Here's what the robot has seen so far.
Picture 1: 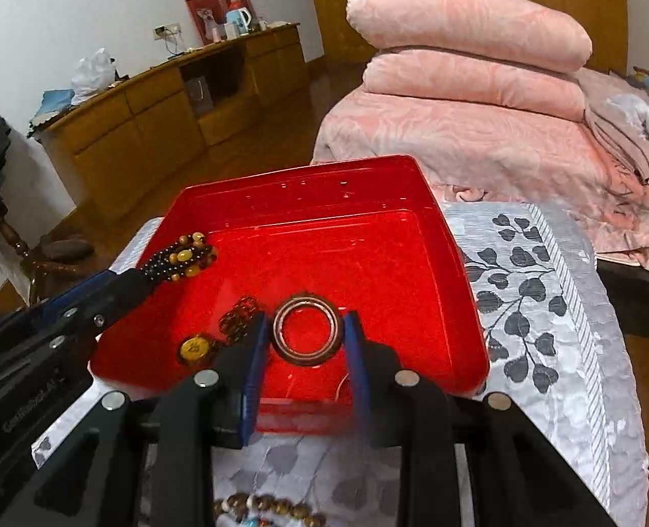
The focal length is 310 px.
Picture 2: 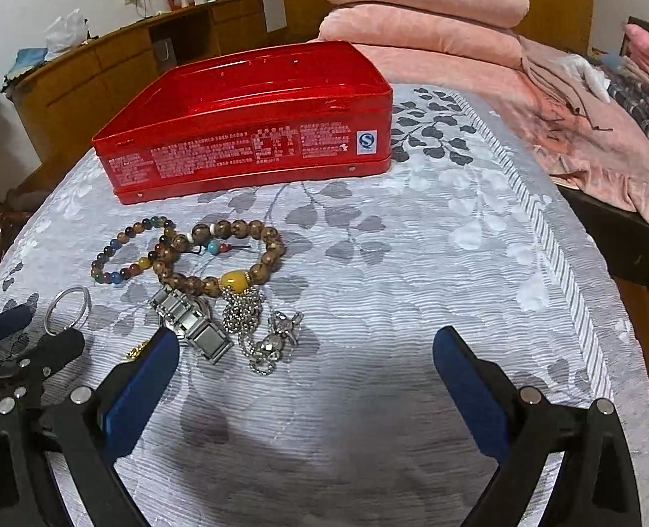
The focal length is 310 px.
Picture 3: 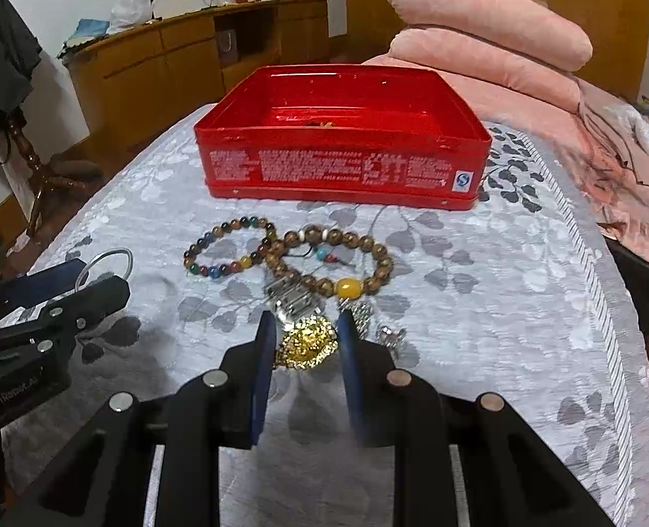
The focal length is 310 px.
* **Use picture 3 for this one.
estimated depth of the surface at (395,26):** 281.5 centimetres
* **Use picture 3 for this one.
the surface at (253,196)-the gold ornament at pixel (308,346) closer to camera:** the gold ornament at pixel (308,346)
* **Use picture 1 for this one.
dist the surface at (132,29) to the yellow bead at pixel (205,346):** 221.9 centimetres
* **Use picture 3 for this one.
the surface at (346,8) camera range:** 294.4 centimetres
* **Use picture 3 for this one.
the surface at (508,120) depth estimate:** 59.3 centimetres
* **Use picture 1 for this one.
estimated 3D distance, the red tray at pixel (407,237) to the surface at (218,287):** 19.2 centimetres
